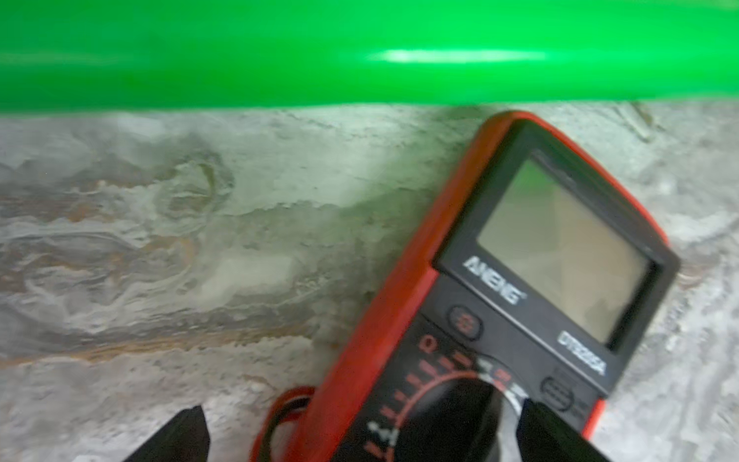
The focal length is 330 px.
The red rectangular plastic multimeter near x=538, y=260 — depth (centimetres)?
11.1 cm
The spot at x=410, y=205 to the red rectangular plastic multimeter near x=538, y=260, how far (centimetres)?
5.1 cm
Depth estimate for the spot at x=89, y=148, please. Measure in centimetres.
11.6 cm
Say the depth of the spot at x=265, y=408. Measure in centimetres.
12.4 cm
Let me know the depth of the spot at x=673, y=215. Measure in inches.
6.4 in
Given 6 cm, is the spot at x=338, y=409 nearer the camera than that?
no
